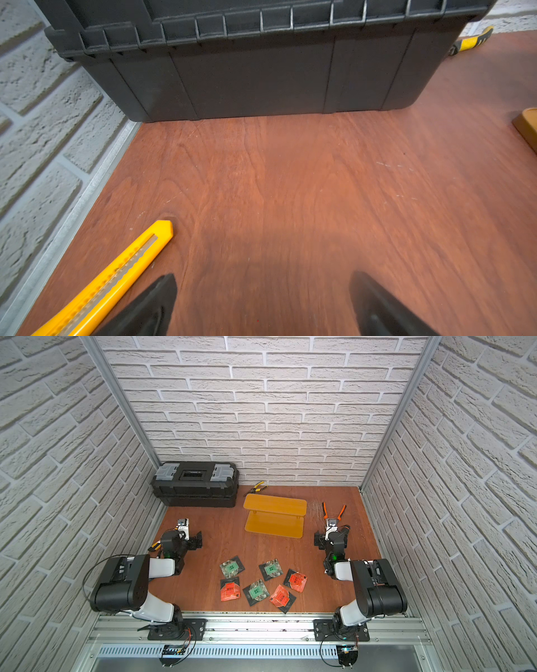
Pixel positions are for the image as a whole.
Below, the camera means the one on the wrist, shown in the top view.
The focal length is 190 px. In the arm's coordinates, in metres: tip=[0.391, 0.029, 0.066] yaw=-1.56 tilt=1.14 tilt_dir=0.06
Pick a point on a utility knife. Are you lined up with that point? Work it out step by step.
Utility knife: pixel (116, 277)
Going straight down, the gripper lands at: (274, 298)
Error right in the image: about -0.132 m
Error up in the image: about 0.014 m
Image right, in the arm's axes = (cos(yaw), sin(yaw)) = (cos(-1.56), sin(-1.56)) = (0.011, -1.000)
Image up, in the arm's axes = (-sin(yaw), cos(yaw)) = (1.000, 0.011)
Move = error right * image right + error up * image up = -0.132 * (0.011, -1.000) + 0.014 * (1.000, 0.011) = (0.013, 0.132) m
Target = tip + move = (0.391, 0.029) + (0.013, 0.132) = (0.404, 0.161) m
Distance to move = sqrt(0.013^2 + 0.132^2) = 0.133 m
Lined up (within 0.02 m)? 0.133 >= 0.02, so no
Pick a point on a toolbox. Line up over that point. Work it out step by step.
Toolbox: pixel (247, 73)
Going straight down, the gripper lands at: (274, 298)
Error right in the image: about -0.020 m
Error up in the image: about 0.196 m
Image right, in the arm's axes = (cos(yaw), sin(yaw)) = (cos(-1.56), sin(-1.56)) = (0.011, -1.000)
Image up, in the arm's axes = (-sin(yaw), cos(yaw)) = (1.000, 0.011)
Move = error right * image right + error up * image up = -0.020 * (0.011, -1.000) + 0.196 * (1.000, 0.011) = (0.196, 0.022) m
Target = tip + move = (0.391, 0.029) + (0.196, 0.022) = (0.587, 0.051) m
Distance to move = sqrt(0.196^2 + 0.022^2) = 0.197 m
Already lined up (within 0.02 m)? 0.197 >= 0.02, so no
